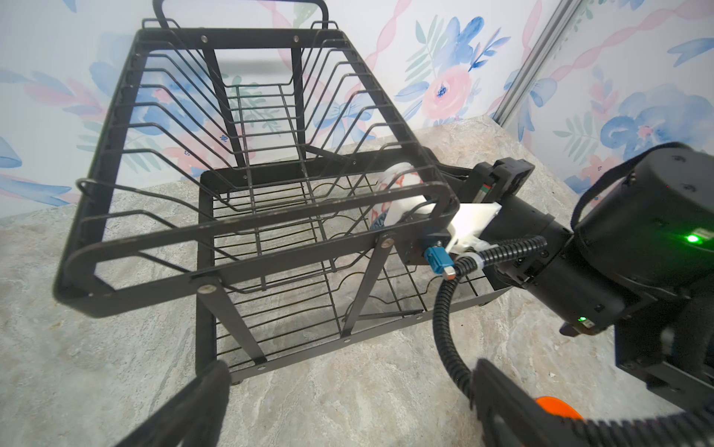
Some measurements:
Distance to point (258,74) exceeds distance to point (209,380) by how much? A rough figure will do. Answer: About 32 cm.
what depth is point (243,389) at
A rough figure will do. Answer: About 30 cm.
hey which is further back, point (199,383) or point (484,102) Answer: Point (484,102).
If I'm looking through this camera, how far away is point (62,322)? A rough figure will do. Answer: About 31 cm.
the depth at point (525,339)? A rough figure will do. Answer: About 38 cm.
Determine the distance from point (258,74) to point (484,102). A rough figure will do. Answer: About 59 cm.
